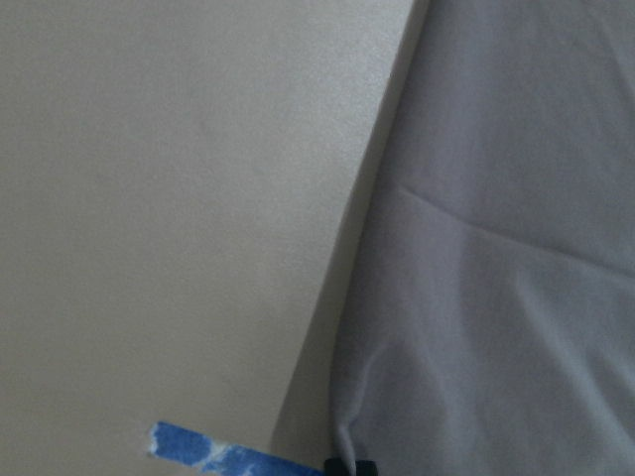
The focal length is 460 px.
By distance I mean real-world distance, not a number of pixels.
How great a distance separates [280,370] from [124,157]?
3.39 inches

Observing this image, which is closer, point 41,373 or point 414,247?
point 41,373

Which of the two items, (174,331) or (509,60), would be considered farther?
(509,60)

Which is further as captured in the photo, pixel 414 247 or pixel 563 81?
pixel 563 81

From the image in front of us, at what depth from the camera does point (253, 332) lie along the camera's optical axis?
0.512ft

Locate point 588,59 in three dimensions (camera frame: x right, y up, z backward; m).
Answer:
(0.131, 0.088, -0.222)

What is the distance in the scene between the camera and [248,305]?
155 mm

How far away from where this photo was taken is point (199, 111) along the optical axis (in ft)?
0.49

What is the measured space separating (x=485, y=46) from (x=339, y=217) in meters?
0.10

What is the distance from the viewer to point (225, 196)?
15.3cm

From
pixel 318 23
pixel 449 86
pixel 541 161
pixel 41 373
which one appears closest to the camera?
pixel 41 373

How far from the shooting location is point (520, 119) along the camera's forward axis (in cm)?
20.3

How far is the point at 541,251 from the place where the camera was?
20.6 cm

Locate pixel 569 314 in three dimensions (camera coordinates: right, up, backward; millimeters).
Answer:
(115, -34, -212)

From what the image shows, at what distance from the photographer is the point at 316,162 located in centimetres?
16.6

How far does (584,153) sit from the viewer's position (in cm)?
22.0

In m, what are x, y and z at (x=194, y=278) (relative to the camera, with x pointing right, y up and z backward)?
(-0.040, -0.012, -0.149)

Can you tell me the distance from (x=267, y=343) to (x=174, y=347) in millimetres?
31

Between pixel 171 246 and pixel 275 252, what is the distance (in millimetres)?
34

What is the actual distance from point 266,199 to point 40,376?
8.6 cm

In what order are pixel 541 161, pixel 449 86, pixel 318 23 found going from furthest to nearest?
pixel 541 161 → pixel 449 86 → pixel 318 23

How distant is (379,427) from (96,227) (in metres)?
0.12

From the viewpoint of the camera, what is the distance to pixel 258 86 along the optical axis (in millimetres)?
158
